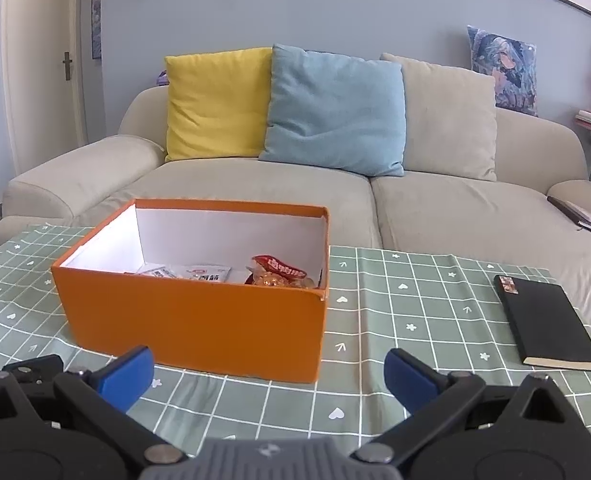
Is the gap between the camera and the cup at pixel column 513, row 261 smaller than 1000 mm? not found
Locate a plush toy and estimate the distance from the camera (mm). no plush toy visible
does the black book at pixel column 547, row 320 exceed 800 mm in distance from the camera no
